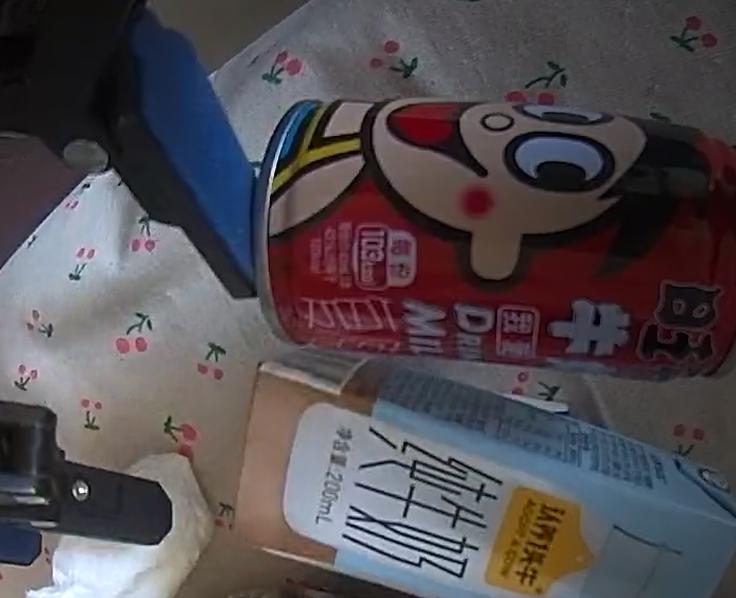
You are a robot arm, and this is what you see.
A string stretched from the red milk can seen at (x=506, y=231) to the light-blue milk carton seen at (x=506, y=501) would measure 6.5 centimetres.
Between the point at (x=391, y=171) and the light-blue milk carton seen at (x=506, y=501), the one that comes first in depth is the point at (x=391, y=171).
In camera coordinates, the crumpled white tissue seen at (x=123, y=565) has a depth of 18.9 centimetres.
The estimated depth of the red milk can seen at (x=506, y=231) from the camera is 10.0 centimetres.
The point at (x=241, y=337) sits 21.1 centimetres from the camera.
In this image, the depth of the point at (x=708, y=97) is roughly 15.4 centimetres.
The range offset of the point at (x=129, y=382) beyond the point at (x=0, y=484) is 10.8 centimetres.
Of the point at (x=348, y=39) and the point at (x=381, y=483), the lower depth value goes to the point at (x=381, y=483).
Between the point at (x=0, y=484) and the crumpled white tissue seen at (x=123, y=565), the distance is 8.6 centimetres.
